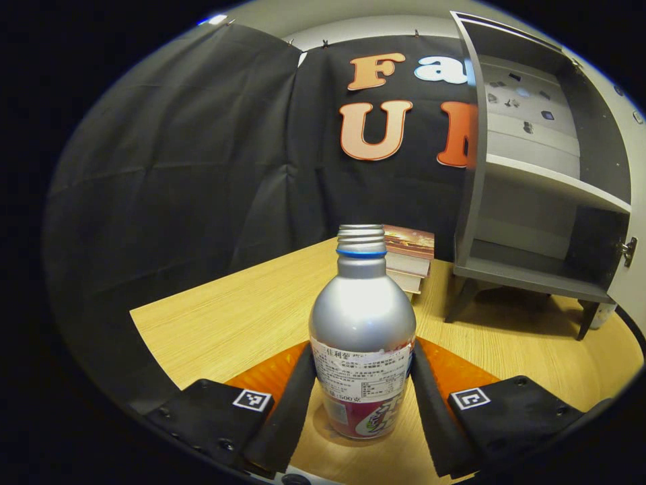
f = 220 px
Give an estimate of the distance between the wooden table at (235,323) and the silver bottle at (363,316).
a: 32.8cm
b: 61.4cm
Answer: a
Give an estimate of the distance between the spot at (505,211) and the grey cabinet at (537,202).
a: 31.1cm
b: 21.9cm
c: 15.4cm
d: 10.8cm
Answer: d
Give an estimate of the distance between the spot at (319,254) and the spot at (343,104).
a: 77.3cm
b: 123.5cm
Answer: a
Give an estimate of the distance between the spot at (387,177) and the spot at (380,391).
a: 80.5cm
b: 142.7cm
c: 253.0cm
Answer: a
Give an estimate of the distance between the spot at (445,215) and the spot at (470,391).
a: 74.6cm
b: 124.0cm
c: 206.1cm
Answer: a
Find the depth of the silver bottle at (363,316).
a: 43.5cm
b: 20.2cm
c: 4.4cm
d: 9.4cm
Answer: d
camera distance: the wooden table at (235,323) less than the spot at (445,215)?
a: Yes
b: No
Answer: a
